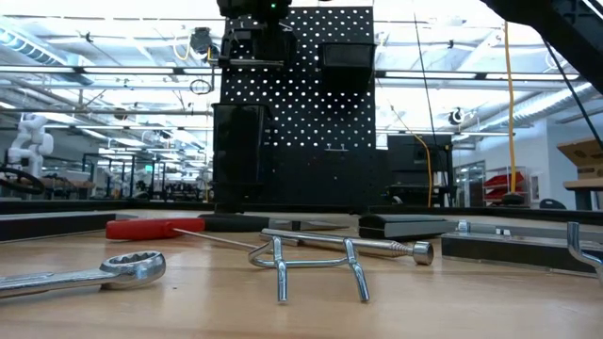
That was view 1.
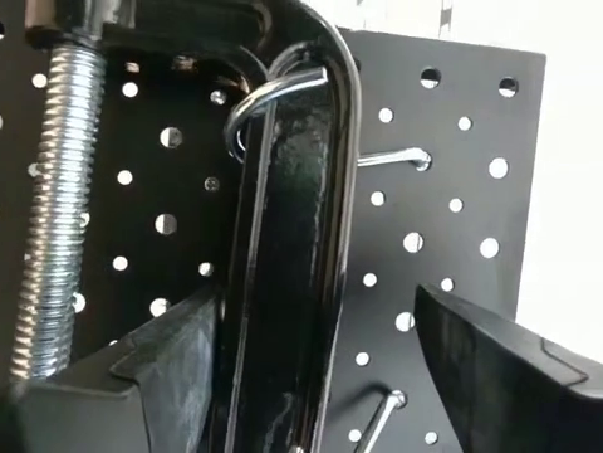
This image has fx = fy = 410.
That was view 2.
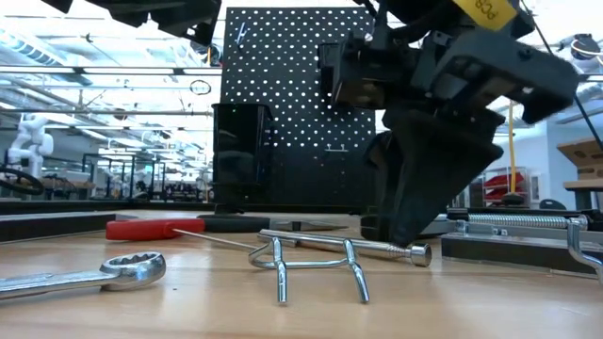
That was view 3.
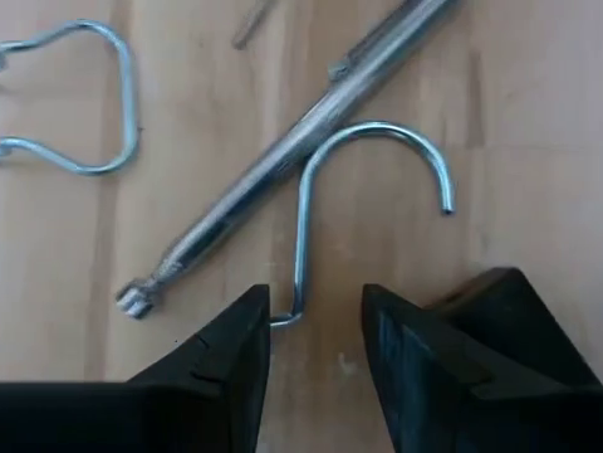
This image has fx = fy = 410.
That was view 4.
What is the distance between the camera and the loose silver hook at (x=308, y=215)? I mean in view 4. 114 millimetres.
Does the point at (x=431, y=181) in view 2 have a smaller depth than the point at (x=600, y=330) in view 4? No.
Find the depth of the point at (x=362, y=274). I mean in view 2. 130 millimetres.
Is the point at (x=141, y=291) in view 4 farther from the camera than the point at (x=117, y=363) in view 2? Yes.
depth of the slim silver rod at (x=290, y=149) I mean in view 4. 112 millimetres.
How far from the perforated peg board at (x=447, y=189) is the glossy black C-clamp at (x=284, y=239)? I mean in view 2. 61 millimetres.
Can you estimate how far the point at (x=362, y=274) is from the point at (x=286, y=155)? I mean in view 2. 49 millimetres.
